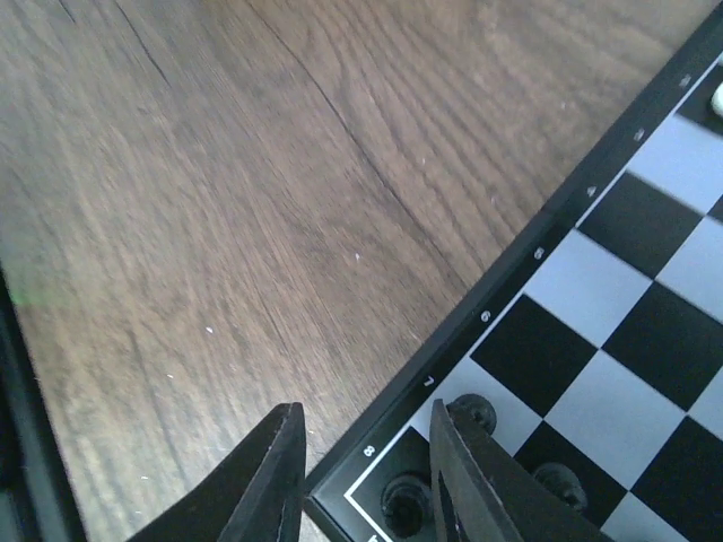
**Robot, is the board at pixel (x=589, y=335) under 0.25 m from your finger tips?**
yes

